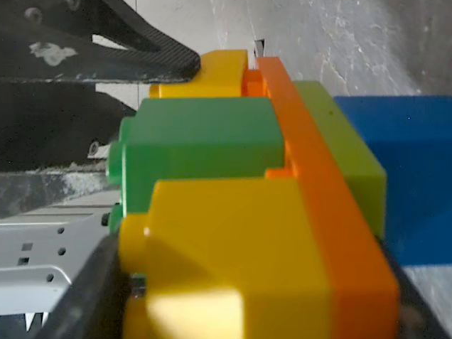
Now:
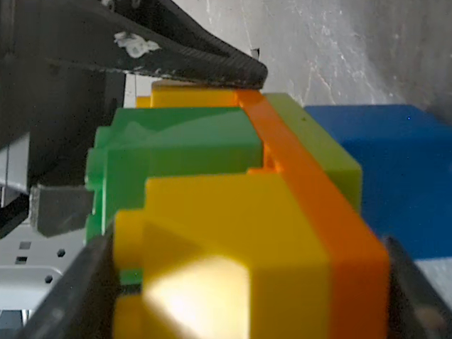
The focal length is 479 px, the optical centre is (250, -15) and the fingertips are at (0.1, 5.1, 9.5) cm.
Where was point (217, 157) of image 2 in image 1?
[235, 156]
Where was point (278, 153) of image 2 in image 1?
[297, 153]
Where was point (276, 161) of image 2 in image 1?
[294, 163]
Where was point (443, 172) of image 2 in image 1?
out of view
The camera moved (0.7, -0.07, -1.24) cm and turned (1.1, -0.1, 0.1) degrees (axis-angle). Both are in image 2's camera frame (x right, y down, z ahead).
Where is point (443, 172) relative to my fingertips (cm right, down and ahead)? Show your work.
In image 1: out of view, so can't triangulate
Estimated depth ≈ 13.3 cm
Right of the camera ≈ 5.4 cm
Down from the camera ≈ 4.9 cm
From the fingertips = (right, down, depth) - fingertips = (5.4, 4.9, 13.3) - (0.1, 5.1, 9.5) = (5.3, -0.2, 3.8) cm
Would closing now pinch that exact spot? no
